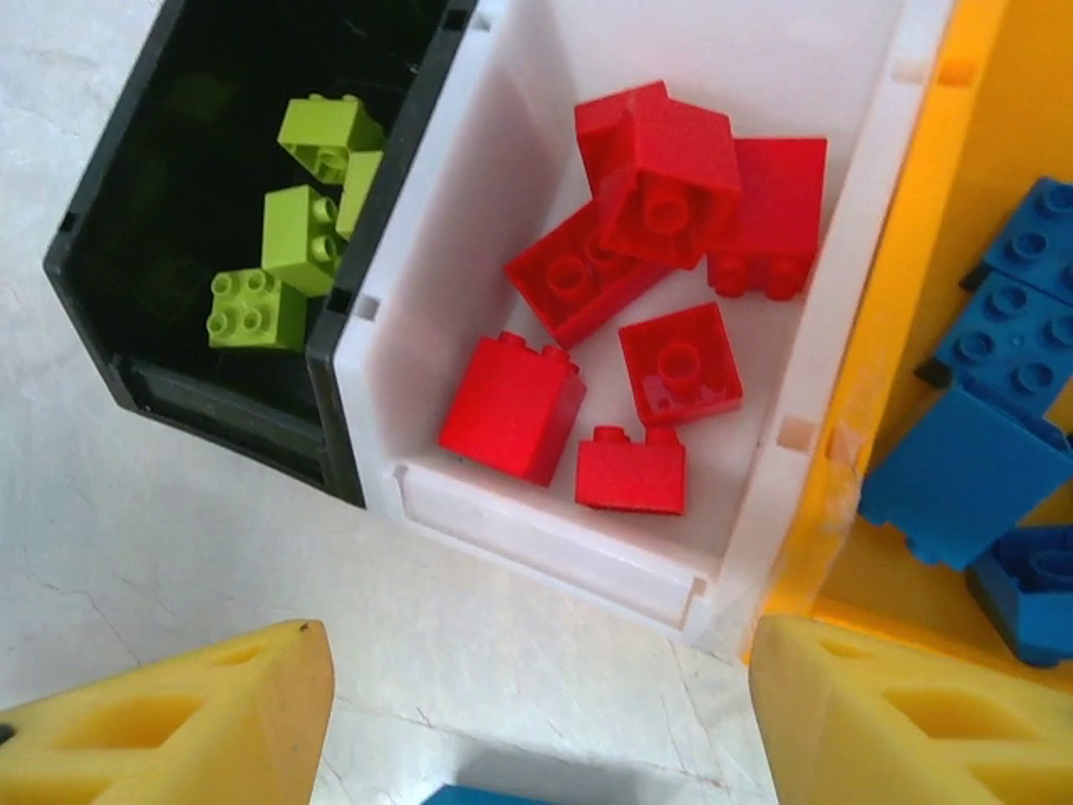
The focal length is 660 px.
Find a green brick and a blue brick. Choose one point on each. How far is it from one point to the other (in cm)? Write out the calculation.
Green brick: pixel (259, 311), depth: about 25.2 cm
Blue brick: pixel (981, 460), depth: about 15.9 cm
Difference across the image: about 21.9 cm
Depth difference = 25.2 - 15.9 = 9.3 cm
Straight-line distance = sqrt(difference across the image^2 + depth difference^2) = sqrt(21.9^2 + 9.3^2) = 23.8 cm
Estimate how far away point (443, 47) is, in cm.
18.8
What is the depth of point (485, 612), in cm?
23.1
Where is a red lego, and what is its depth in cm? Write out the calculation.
Pixel: (512, 415)
Opposite edges: (491, 467), (537, 354)
Span in the image = sqrt((537 - 491)^2 + (467 - 354)^2) = 122 px
Real span: about 3.8 cm
Distance from the camera = focal length * real span / span in the image = 660 * 3.8 / 122 = 20.6 cm
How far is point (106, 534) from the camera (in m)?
0.284
